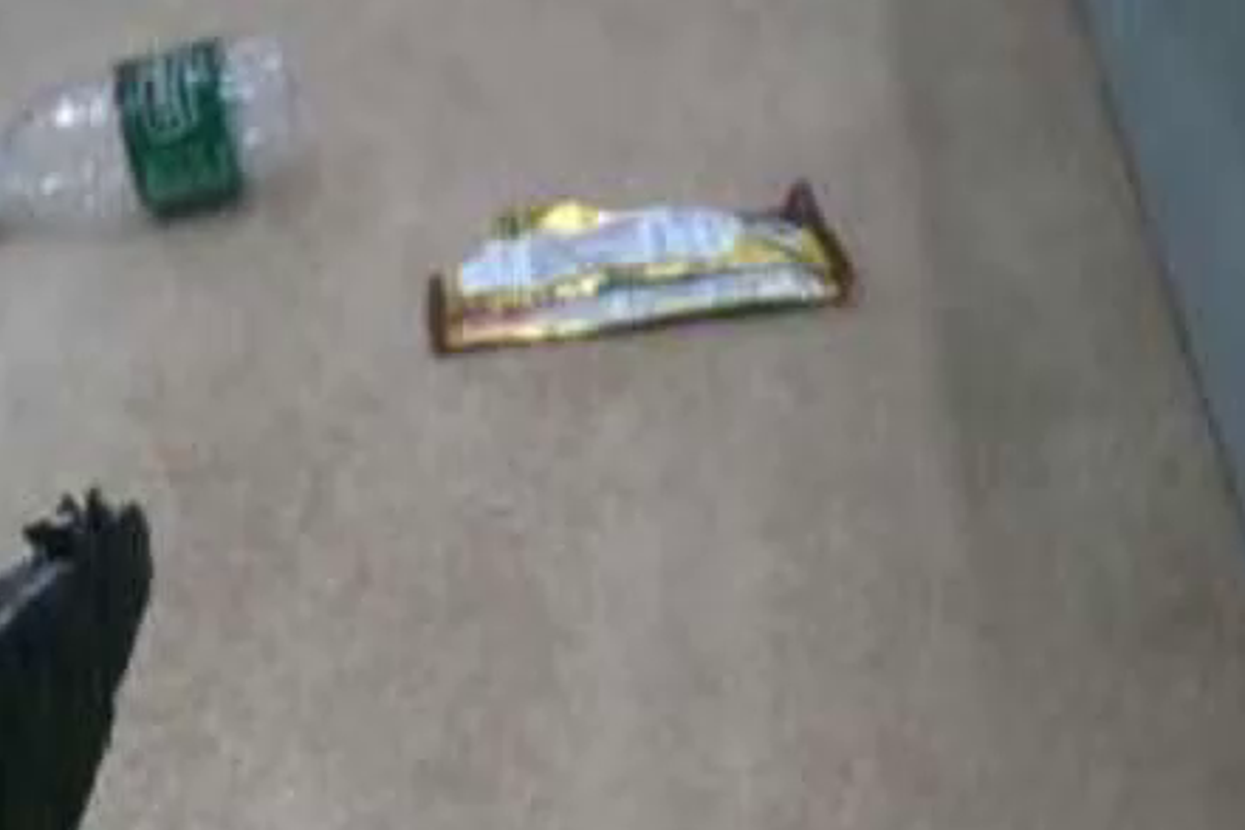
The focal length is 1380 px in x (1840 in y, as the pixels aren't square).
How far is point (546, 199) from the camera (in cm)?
75.1
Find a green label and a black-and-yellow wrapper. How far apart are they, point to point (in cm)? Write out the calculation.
Green label: pixel (170, 94), depth ≈ 70.8 cm
Black-and-yellow wrapper: pixel (566, 269), depth ≈ 69.3 cm
Difference across the image ≈ 21.6 cm
Depth difference = 70.8 - 69.3 = 1.5 cm
Total distance = sqrt(difference across the image^2 + depth difference^2) = sqrt(21.6^2 + 1.5^2) = 21.7 cm
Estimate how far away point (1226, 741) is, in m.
0.509
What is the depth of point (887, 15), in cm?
87.7
